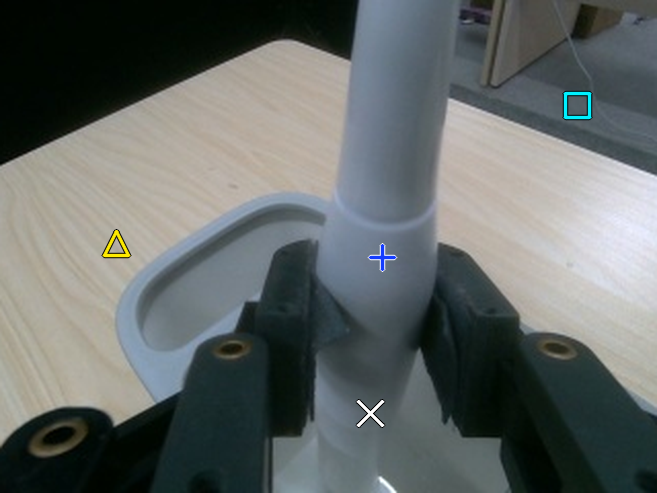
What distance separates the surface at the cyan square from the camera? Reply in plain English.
Somewhere near 1549 mm.
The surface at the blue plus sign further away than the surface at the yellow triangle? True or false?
false
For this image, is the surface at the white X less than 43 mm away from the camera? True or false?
false
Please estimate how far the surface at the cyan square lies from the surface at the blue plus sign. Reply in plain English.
That's roughly 1770 mm.
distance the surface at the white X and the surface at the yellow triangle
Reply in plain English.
Best guess: 256 mm.
